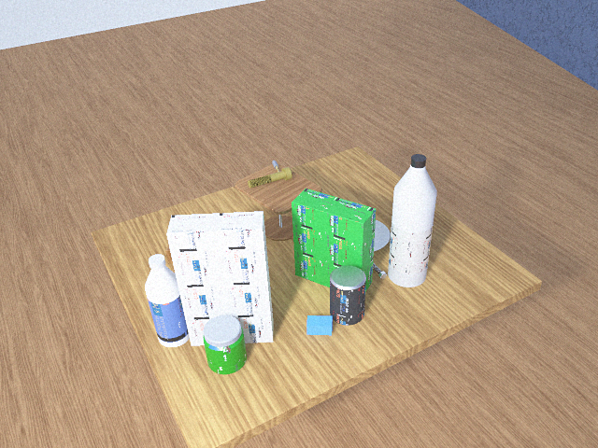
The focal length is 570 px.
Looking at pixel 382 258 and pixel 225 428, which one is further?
pixel 382 258

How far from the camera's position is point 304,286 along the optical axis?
4.294ft

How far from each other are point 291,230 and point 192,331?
420mm

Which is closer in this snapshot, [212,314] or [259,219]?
[259,219]

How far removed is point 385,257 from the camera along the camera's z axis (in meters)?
1.379

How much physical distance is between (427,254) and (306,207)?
29.1cm

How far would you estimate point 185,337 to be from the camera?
1180 millimetres

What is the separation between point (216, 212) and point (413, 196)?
23.89 inches

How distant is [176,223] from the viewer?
1027 millimetres

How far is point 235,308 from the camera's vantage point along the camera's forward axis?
3.665 ft

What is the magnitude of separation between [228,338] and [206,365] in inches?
4.35

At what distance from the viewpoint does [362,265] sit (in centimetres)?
120.9

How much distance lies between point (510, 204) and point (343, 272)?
6.185ft

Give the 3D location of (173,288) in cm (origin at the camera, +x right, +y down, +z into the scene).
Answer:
(-23.9, 12.4, 110.0)

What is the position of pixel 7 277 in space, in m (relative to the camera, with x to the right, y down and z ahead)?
(-1.258, 0.232, 2.502)

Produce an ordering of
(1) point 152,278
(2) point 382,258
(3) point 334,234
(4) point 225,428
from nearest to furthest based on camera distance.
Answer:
(4) point 225,428
(1) point 152,278
(3) point 334,234
(2) point 382,258

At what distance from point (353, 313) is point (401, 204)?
0.243 metres

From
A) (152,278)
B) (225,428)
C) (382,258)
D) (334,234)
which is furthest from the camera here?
(382,258)

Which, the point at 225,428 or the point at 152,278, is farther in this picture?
the point at 152,278

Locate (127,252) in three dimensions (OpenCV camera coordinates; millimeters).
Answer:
(-424, 71, 1431)

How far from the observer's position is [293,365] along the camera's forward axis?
1.128 m

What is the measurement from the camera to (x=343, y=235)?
1189 mm

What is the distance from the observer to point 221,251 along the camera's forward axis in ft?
3.383
